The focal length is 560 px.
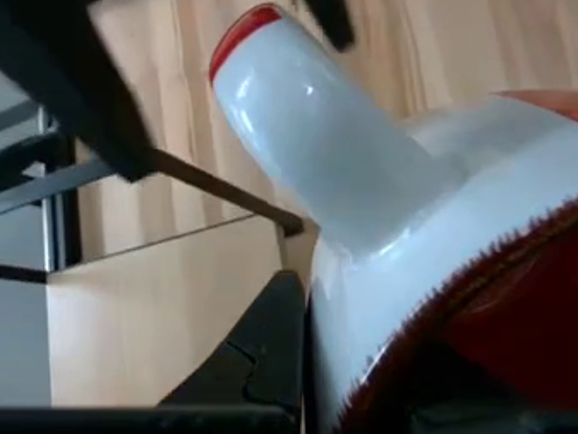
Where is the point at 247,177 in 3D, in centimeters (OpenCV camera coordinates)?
(-3.1, -3.0, 41.7)

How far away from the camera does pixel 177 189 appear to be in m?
0.443

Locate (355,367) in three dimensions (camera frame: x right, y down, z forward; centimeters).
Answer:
(0.8, 1.8, 6.6)

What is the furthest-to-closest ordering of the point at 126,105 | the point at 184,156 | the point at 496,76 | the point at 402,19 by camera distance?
the point at 184,156, the point at 402,19, the point at 496,76, the point at 126,105

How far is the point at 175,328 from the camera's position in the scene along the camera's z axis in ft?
1.201

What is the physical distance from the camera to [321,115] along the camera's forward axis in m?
0.065

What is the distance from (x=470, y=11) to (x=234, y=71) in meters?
0.345

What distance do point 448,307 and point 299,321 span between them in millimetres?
27

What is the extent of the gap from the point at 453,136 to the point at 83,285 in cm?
37.5

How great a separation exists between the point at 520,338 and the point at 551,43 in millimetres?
285

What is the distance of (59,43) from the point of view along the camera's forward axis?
3.58 inches

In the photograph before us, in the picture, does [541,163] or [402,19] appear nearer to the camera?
[541,163]

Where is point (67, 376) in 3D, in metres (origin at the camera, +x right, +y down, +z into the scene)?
(-0.160, 0.115, 0.397)

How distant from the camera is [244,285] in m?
0.350

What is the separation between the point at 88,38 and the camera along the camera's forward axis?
10.3cm

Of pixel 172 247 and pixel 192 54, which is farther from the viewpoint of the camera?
pixel 192 54

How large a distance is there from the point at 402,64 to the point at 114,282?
254 mm

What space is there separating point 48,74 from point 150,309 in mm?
304

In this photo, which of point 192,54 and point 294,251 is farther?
point 192,54

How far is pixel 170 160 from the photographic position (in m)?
0.248

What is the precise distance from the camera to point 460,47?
36.8cm

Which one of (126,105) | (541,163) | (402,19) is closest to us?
(541,163)

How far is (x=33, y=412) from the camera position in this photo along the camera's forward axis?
0.036 m
